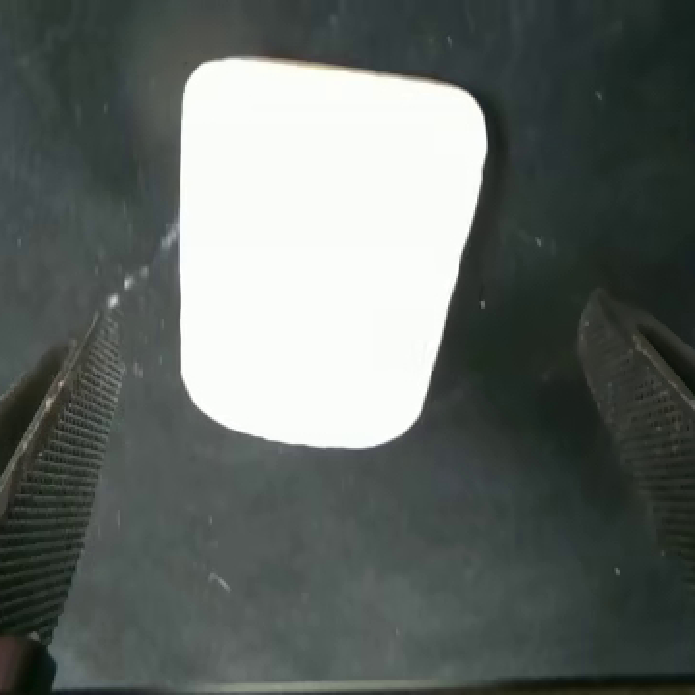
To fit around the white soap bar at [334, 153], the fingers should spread 6 cm.
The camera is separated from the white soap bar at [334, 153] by 12 cm.
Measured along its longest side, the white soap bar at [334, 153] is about 9 cm.
